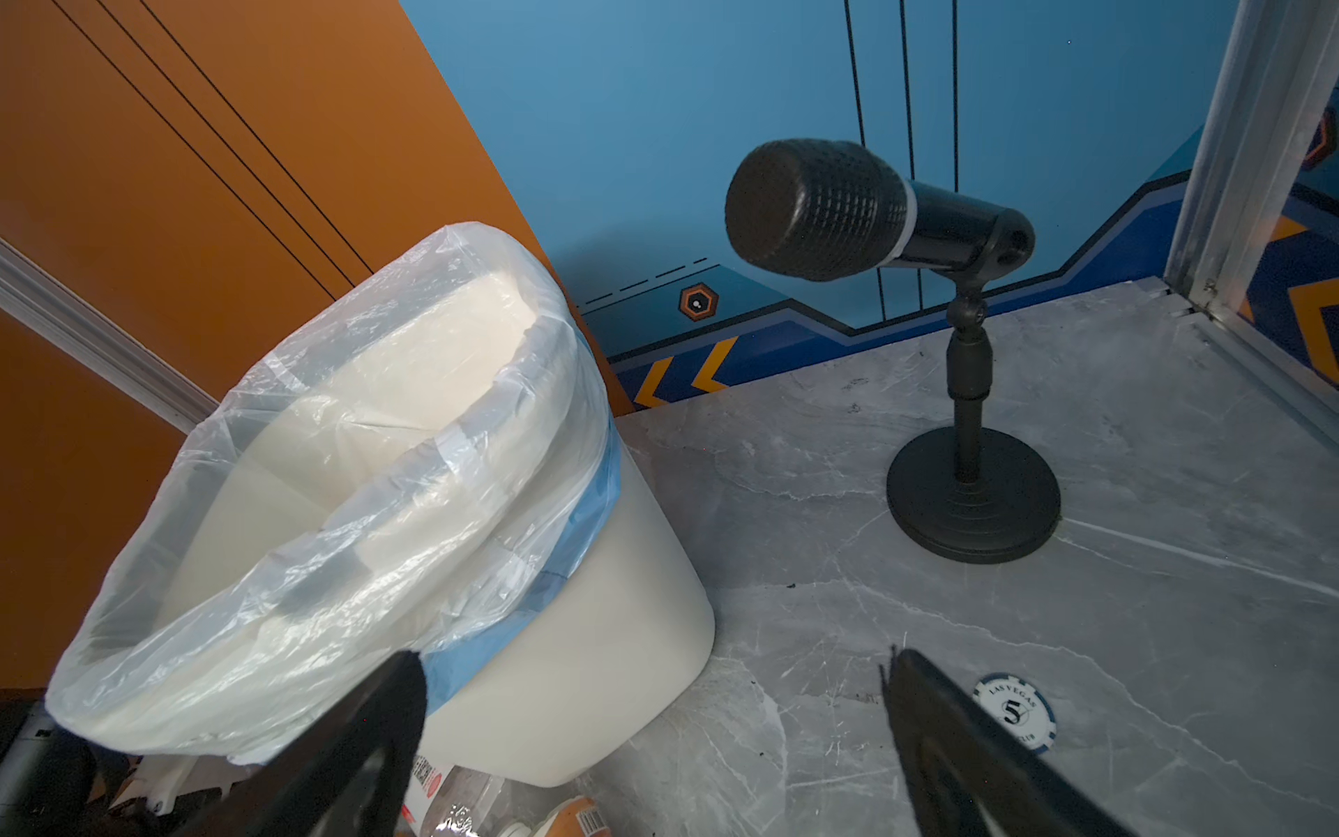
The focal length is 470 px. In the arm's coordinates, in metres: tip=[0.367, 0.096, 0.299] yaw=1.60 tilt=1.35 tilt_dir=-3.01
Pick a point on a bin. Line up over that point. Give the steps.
Bin: pixel (616, 689)
Going straight down, the gripper lands: below the picture
Error right in the picture ≈ -0.113 m
Error up in the picture ≈ 0.080 m
Picture right, in the arm's axes = (cos(yaw), sin(yaw)) = (cos(1.60), sin(1.60)) = (-0.029, 1.000)
Picture up, in the arm's axes = (-sin(yaw), cos(yaw)) = (-1.000, -0.029)
Move = error right · picture right + error up · picture up = -0.113 · (-0.029, 1.000) + 0.080 · (-1.000, -0.029) = (-0.077, -0.115) m
New position = tip + move = (0.367, 0.096) + (-0.077, -0.115) = (0.290, -0.019) m
Length of the move = √((-0.077)² + (-0.115)²) = 0.138 m
Lined up before the move (within 0.02 m)? 0.138 ≥ 0.02, so no
